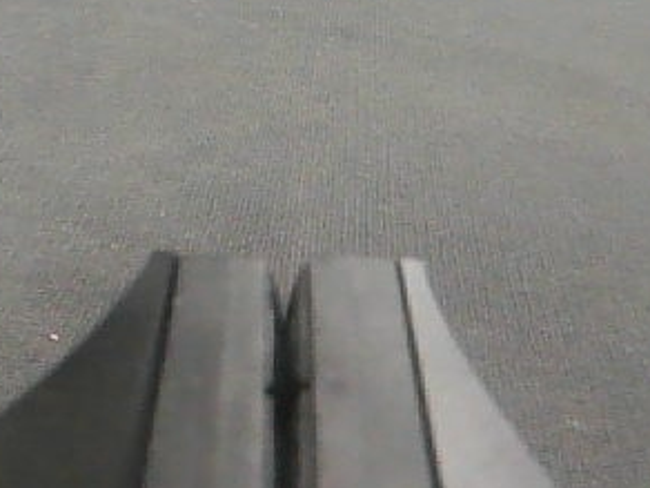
Q1. Between the spot at (593, 288) and the spot at (286, 404), which is at greater depth?
A1. the spot at (593, 288)

